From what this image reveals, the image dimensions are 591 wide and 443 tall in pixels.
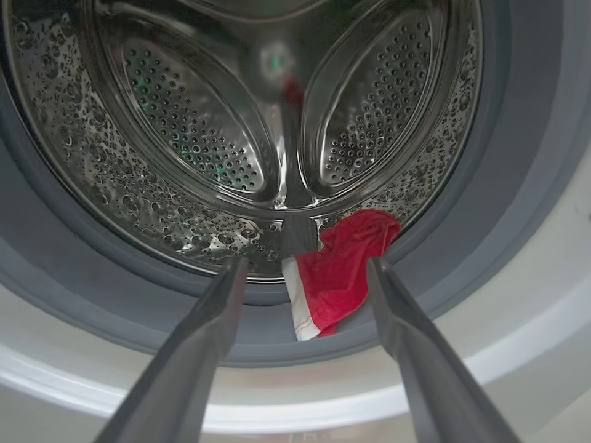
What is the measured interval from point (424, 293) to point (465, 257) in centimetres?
3.6

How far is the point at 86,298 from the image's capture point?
198 mm

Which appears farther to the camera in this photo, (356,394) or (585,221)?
(356,394)

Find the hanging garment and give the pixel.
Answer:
(343, 271)

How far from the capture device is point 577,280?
0.532 feet

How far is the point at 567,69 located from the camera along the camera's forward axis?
4.24 inches

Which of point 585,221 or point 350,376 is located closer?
point 585,221

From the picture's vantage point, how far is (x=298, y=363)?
24.2 cm

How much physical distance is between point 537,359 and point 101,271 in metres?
0.33

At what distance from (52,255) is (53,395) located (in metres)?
0.12

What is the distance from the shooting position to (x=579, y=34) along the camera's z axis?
10.2cm

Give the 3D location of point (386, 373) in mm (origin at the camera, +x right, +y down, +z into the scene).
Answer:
(72, 120, 228)

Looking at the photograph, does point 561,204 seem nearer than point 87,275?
Yes

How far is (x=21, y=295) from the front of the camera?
7.64 inches

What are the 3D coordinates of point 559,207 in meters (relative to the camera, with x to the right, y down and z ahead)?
(0.137, -0.008, 0.147)

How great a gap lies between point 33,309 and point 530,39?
314 millimetres

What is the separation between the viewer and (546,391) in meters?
0.23

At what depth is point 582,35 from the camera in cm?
10.2
